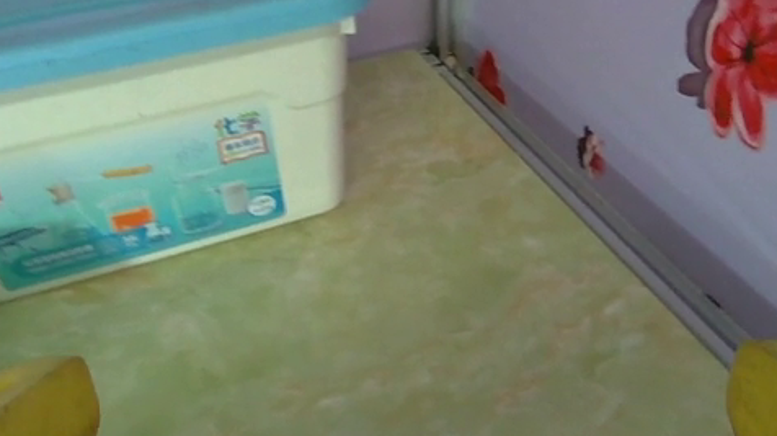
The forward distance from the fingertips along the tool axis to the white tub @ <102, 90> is 250 millimetres.
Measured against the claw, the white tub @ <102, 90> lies left.
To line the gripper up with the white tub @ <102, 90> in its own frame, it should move 161 millimetres left and 51 millimetres down.
